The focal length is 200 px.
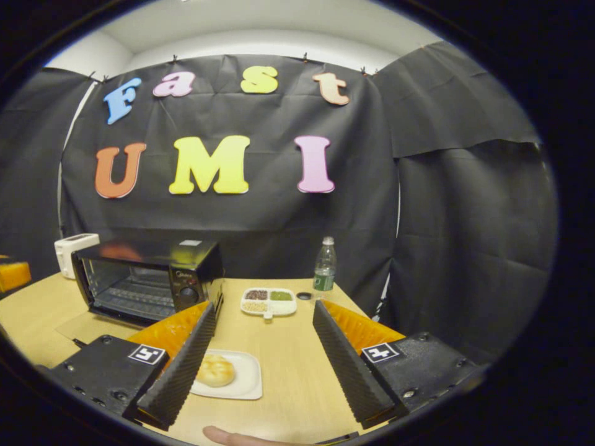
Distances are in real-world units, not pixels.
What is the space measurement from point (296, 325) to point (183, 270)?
0.33 metres

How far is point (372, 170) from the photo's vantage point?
0.91m

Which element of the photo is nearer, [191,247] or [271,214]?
[191,247]

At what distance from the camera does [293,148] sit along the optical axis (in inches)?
32.39

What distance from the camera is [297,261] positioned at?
0.86 m

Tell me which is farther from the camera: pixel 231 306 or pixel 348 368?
pixel 231 306

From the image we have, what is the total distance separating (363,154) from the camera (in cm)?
89.9

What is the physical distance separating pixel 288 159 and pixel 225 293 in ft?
2.15

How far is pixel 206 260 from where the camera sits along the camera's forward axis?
37.6 centimetres

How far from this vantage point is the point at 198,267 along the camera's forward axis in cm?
31.9

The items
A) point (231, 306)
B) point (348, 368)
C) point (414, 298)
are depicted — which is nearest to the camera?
point (348, 368)

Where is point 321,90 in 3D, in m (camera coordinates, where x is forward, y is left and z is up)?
(0.823, -0.170, 0.785)

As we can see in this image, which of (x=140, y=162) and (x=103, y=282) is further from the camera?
(x=140, y=162)

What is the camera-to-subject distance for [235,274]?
802 mm

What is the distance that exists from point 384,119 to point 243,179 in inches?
34.55

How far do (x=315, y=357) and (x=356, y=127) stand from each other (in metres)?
1.05

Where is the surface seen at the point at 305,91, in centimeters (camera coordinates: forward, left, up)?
(81.1, -7.9, 76.4)

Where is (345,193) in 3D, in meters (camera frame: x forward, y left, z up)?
(0.891, -0.224, 0.152)

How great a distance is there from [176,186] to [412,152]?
1.10 meters

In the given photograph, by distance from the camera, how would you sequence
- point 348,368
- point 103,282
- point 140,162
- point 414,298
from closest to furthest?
point 348,368 → point 103,282 → point 140,162 → point 414,298

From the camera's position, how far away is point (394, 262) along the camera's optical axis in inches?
37.04

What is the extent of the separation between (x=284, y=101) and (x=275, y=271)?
91.0cm

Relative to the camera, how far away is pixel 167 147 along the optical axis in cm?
68.0
